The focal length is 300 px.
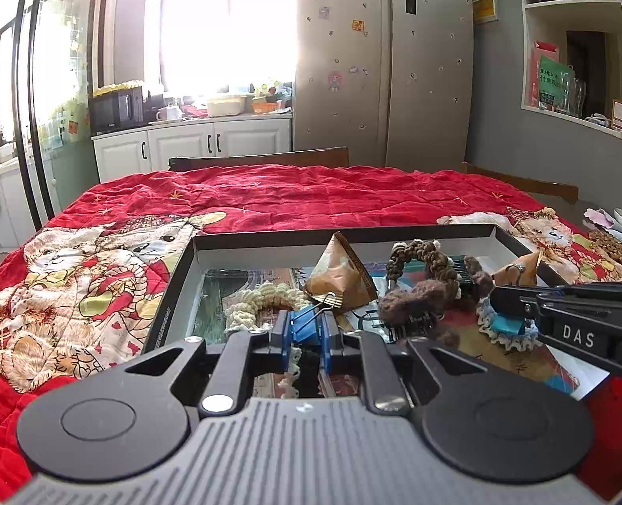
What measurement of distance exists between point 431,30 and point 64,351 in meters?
1.648

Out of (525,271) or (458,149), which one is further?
(458,149)

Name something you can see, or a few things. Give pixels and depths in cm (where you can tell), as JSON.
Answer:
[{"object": "red bear-print quilt", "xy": [269, 194], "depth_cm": 43.5}, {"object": "shallow black-rimmed box", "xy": [309, 240], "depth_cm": 26.1}, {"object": "brown crocheted ring", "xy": [424, 257]}, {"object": "blue binder clip", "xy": [305, 330], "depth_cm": 13.5}]

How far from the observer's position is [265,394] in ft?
0.503

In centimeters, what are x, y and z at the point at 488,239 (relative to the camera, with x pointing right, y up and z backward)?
(19.9, 1.4, -28.8)

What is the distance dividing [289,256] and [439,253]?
0.127 metres

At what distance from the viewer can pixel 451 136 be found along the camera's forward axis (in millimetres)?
1325

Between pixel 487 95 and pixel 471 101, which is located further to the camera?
pixel 471 101

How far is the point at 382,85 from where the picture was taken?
1.192 metres

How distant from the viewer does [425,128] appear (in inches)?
51.20

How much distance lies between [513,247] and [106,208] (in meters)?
0.575

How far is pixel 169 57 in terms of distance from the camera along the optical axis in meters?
1.668

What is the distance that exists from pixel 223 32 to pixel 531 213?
2186 millimetres

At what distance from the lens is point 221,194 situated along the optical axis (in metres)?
0.440

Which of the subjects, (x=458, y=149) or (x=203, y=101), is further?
(x=203, y=101)

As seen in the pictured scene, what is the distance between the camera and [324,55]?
1.109m

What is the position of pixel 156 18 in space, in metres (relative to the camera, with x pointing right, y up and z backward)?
(-1.153, 1.755, -1.453)

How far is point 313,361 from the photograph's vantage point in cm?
13.4
